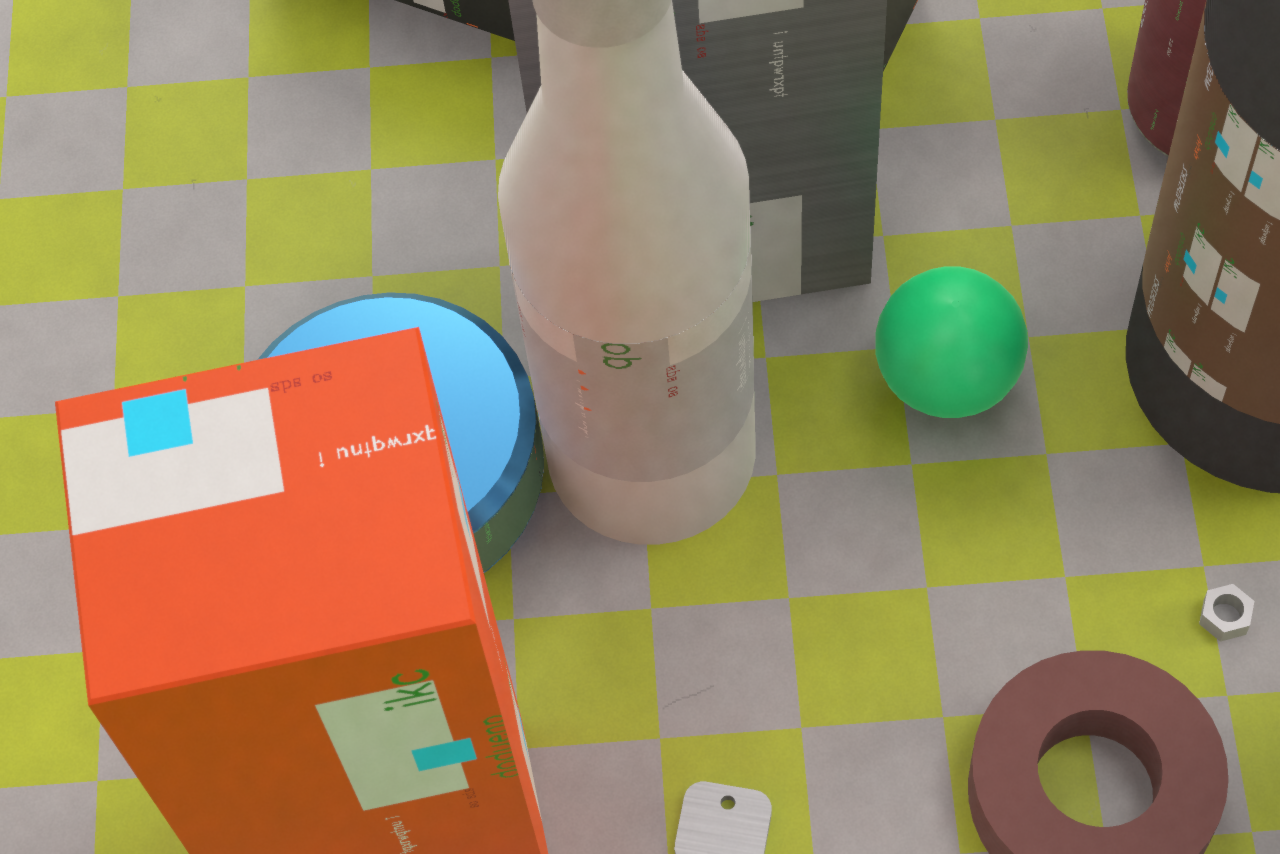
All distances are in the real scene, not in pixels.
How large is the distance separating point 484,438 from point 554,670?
0.219 feet

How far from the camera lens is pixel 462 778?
52.9 centimetres

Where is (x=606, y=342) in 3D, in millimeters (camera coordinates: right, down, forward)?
(-8, -20, 603)

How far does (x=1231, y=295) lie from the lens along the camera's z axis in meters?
0.63

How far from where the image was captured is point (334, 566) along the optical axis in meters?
0.47

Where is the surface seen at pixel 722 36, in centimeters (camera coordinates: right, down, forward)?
(2.0, -9.7, 62.1)

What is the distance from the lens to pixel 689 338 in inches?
23.93

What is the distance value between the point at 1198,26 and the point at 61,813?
379 mm

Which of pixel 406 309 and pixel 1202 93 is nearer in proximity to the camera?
pixel 1202 93

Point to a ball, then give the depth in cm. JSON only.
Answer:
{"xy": [951, 342], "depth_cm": 68.3}

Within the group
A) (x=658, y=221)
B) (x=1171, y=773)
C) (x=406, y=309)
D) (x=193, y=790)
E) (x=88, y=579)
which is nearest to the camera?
(x=88, y=579)

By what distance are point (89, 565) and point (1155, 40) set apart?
0.38 meters

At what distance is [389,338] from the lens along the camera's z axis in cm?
48.9

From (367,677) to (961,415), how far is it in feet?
0.89

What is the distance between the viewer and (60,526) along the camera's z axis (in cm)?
71.7

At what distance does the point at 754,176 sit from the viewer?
679 millimetres

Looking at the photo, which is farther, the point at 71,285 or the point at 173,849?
the point at 71,285

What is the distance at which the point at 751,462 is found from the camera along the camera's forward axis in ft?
2.31
